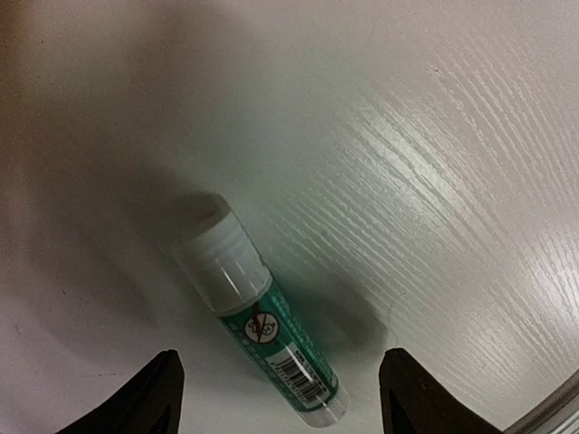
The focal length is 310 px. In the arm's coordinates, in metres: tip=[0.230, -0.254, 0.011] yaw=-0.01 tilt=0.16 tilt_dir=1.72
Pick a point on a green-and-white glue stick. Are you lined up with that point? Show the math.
Green-and-white glue stick: pixel (220, 259)
Where the gripper would land: (280, 370)
Gap right in the picture ≈ -0.015 m
Gap up in the picture ≈ 0.043 m
Picture right, in the arm's axes = (cos(yaw), sin(yaw)) = (cos(-0.01), sin(-0.01)) = (1.000, -0.010)
Picture up, in the arm's axes = (-sin(yaw), cos(yaw)) = (0.010, 1.000)
Move = gap right · picture right + gap up · picture up = -0.015 · (1.000, -0.010) + 0.043 · (0.010, 1.000) = (-0.015, 0.043) m
Target = tip + move = (0.230, -0.254) + (-0.015, 0.043) = (0.215, -0.211) m
Length of the move = √((-0.015)² + 0.043²) = 0.046 m
Lined up (within 0.02 m)? 0.046 ≥ 0.02, so no
